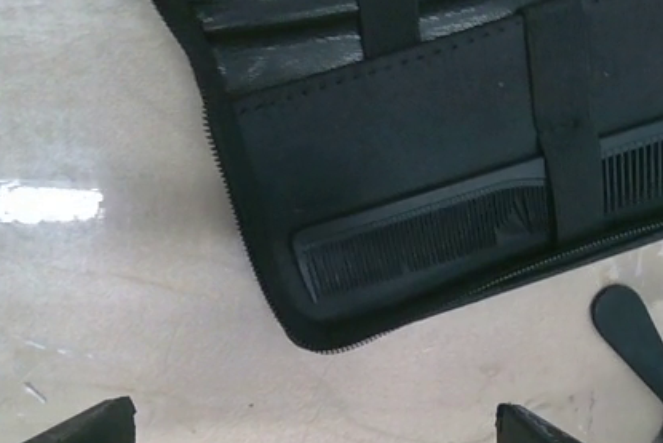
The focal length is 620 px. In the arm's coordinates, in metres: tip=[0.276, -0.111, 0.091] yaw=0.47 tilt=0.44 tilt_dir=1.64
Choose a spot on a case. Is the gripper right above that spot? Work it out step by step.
Case: pixel (462, 111)
Where the gripper would land: (283, 293)
Error right in the picture: about 0.059 m
Error up in the picture: about 0.059 m
Picture right, in the arm's axes = (cos(yaw), sin(yaw)) = (cos(0.47), sin(0.47)) = (0.892, 0.453)
Picture up, in the arm's axes = (-sin(yaw), cos(yaw)) = (-0.453, 0.892)
Move = error right * picture right + error up * picture up = 0.059 * (0.892, 0.453) + 0.059 * (-0.453, 0.892) = (0.026, 0.079) m
Target = tip + move = (0.276, -0.111) + (0.026, 0.079) = (0.302, -0.032) m
Length of the move = sqrt(0.026^2 + 0.079^2) = 0.083 m
Lined up (within 0.02 m)? 0.083 >= 0.02, so no
